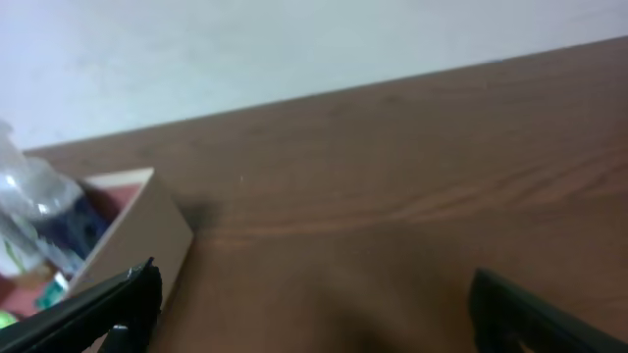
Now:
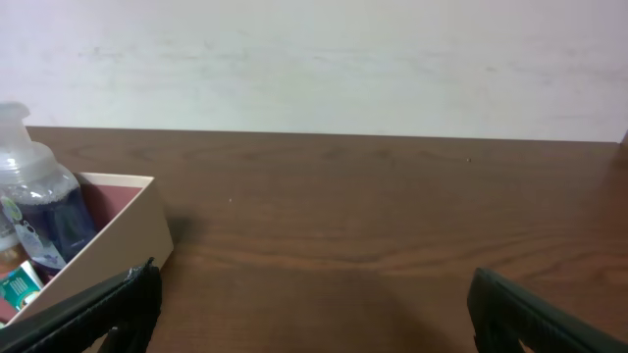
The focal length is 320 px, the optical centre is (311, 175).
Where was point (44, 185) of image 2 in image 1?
[49, 198]
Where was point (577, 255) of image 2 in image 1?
[624, 162]
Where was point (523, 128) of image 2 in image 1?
[542, 39]
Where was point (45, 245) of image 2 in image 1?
[68, 255]
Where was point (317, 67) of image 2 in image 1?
[304, 22]
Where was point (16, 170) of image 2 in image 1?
[17, 187]
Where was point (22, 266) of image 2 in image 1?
[56, 278]
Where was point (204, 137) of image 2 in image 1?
[206, 122]
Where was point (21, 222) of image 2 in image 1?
[39, 237]
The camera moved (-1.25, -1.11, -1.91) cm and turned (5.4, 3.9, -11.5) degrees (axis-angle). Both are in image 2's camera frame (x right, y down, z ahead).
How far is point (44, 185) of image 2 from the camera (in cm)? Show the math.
Same point in image 1: (49, 198)
Lens distortion: small
With the camera's turn undone = (49, 198) rotated by (-5.4, -3.9, 11.5) degrees = (7, 172)
Disparity in x = 7 − 44 = -37 px
Pixels from centre = 7 − 311 = -304 px
Depth = (focal length × move right − pixels from centre × move ahead) ÷ disparity = (320 × (-1.25) − (-304) × (-1.91)) ÷ (-37) = (-400 − 580.64) ÷ (-37) = -980.64 ÷ (-37) = 26.5 cm
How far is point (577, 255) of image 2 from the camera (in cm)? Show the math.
Same point in image 1: (624, 162)
Lens distortion: small
With the camera's turn undone = (624, 162) rotated by (-5.4, -3.9, 11.5) degrees = (580, 249)
Disparity in y = 249 − 255 = -6 px, too small to triangulate
Estimated depth ≈ 34.1 cm
